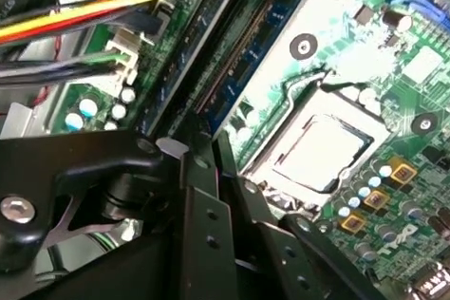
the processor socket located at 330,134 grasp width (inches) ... 2.1
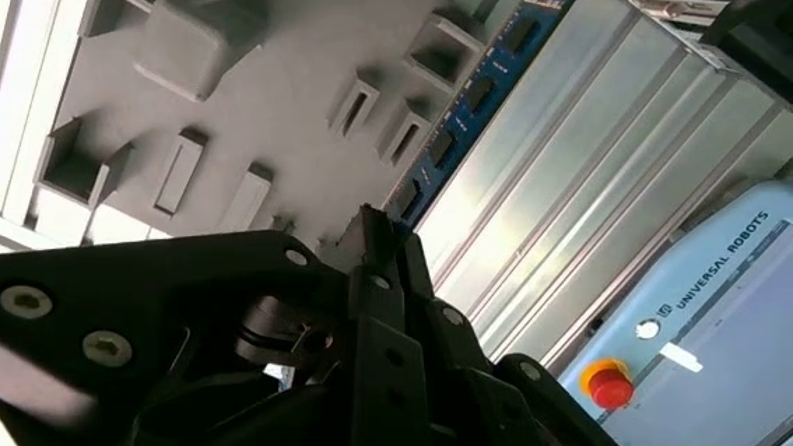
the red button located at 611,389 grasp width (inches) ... 1.1
